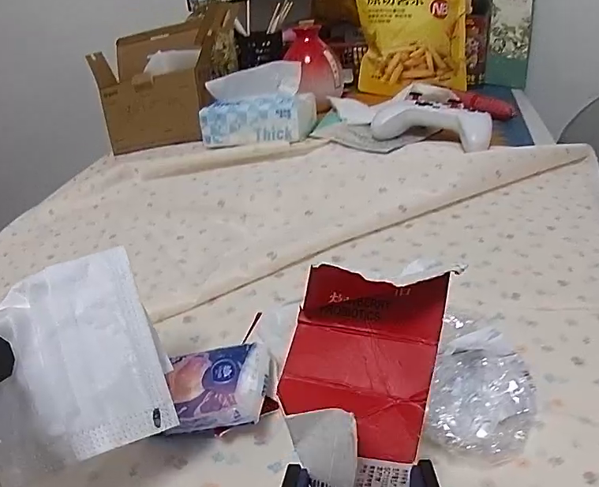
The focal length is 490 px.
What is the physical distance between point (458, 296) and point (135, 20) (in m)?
1.112

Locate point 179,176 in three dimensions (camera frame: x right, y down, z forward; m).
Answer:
(-0.149, -0.087, 0.591)

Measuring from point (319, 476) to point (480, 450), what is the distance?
0.141m

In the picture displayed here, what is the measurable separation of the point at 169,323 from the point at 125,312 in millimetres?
133

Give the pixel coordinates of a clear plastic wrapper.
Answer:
[481, 398]

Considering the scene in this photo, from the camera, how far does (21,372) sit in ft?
0.616

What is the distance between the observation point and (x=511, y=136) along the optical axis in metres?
0.630

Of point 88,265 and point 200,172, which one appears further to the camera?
point 200,172

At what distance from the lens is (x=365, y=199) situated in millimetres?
454

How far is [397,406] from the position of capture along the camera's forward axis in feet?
0.428

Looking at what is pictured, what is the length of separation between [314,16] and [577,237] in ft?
2.473

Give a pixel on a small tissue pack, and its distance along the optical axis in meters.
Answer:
[218,381], 0.251 meters

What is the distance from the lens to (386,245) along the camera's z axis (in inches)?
15.85

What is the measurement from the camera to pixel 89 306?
0.213 metres

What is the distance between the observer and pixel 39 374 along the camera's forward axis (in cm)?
19.0

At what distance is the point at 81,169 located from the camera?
1367 millimetres

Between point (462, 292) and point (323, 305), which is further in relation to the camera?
point (462, 292)

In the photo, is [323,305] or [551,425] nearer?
[323,305]

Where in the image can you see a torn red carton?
(363, 362)

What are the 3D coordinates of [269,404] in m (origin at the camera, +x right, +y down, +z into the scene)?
(-0.018, 0.091, 0.266)
